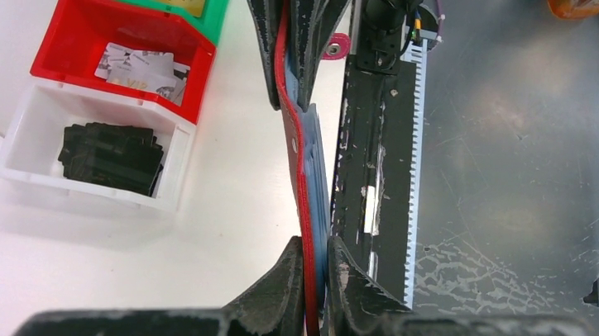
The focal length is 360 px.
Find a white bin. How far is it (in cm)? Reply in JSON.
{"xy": [59, 105], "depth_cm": 43.9}
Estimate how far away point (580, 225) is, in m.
0.575
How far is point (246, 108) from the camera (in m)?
0.519
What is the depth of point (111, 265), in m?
0.447
